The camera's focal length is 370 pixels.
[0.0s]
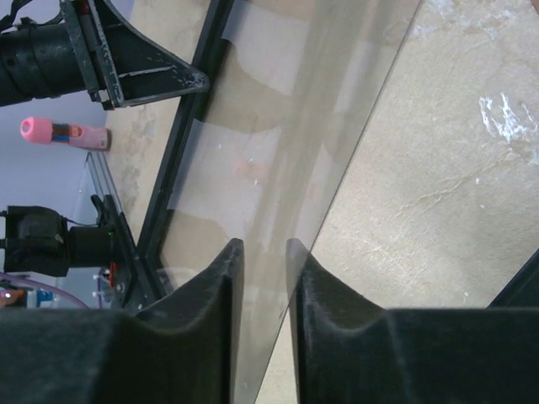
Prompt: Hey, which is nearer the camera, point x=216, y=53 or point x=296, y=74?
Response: point x=296, y=74

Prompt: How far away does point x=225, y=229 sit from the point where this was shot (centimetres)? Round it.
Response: 33

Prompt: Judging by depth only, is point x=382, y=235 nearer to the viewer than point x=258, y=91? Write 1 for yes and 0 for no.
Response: 1

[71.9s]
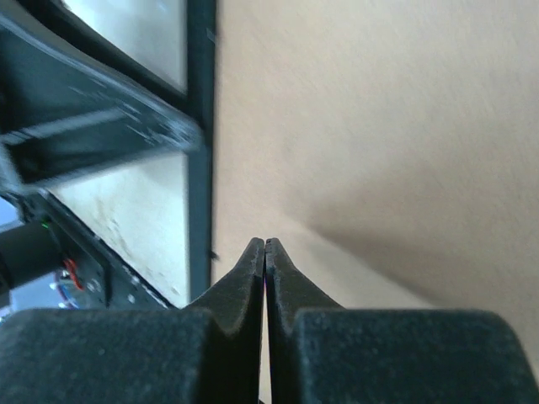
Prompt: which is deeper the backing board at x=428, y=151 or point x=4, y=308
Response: point x=4, y=308

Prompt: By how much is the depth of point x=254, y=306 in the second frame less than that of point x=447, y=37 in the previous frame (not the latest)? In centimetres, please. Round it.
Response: 10

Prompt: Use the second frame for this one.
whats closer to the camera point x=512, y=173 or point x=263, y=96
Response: point x=512, y=173

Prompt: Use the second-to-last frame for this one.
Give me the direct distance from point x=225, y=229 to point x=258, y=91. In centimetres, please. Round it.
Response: 12

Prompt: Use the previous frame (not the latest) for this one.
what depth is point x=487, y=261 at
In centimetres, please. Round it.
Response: 16

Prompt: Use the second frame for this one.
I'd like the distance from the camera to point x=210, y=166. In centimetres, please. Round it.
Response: 19

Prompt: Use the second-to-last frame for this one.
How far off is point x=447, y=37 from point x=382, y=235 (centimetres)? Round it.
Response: 10

